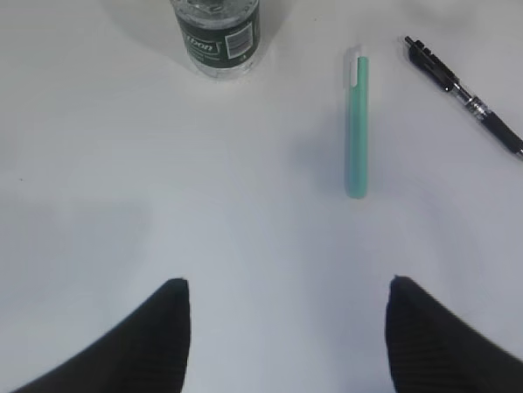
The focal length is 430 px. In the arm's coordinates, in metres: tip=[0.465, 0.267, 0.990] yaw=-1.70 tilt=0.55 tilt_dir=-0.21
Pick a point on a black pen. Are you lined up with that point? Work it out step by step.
Black pen: at (421, 56)
Spot straight below the gripper: (270, 286)
Offset right in the picture ≈ 0.124 m
Offset up in the picture ≈ 0.190 m
Picture right, in the arm's axes = (cos(yaw), sin(yaw)) = (cos(-1.70), sin(-1.70)) = (-0.129, -0.992)
Picture up, in the arm's axes = (-sin(yaw), cos(yaw)) = (0.992, -0.129)
Move = offset right × picture right + offset up × picture up = 0.124 × (-0.129, -0.992) + 0.190 × (0.992, -0.129) = (0.172, -0.148) m
Target = tip + move = (0.465, 0.267) + (0.172, -0.148) = (0.637, 0.119) m
Distance to move = √(0.172² + (-0.148)²) = 0.227 m
Lined up (within 0.02 m)? 0.227 ≥ 0.02, so no
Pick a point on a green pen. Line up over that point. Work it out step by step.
Green pen: at (359, 136)
Spot straight below the gripper: (270, 286)
Offset right in the picture ≈ 0.069 m
Offset up in the picture ≈ 0.119 m
Picture right, in the arm's axes = (cos(yaw), sin(yaw)) = (cos(-1.70), sin(-1.70)) = (-0.129, -0.992)
Picture up, in the arm's axes = (-sin(yaw), cos(yaw)) = (0.992, -0.129)
Move = offset right × picture right + offset up × picture up = 0.069 × (-0.129, -0.992) + 0.119 × (0.992, -0.129) = (0.109, -0.084) m
Target = tip + move = (0.465, 0.267) + (0.109, -0.084) = (0.574, 0.183) m
Distance to move = √(0.109² + (-0.084)²) = 0.138 m
Already lined up (within 0.02 m)? 0.138 ≥ 0.02, so no
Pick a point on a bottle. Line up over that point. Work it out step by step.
Bottle: at (220, 30)
Spot straight below the gripper: (270, 286)
Offset right in the picture ≈ -0.037 m
Offset up in the picture ≈ 0.165 m
Picture right, in the arm's axes = (cos(yaw), sin(yaw)) = (cos(-1.70), sin(-1.70)) = (-0.129, -0.992)
Picture up, in the arm's axes = (-sin(yaw), cos(yaw)) = (0.992, -0.129)
Move = offset right × picture right + offset up × picture up = -0.037 × (-0.129, -0.992) + 0.165 × (0.992, -0.129) = (0.168, 0.015) m
Target = tip + move = (0.465, 0.267) + (0.168, 0.015) = (0.633, 0.282) m
Distance to move = √(0.168² + 0.015²) = 0.169 m
Already lined up (within 0.02 m)? 0.169 ≥ 0.02, so no
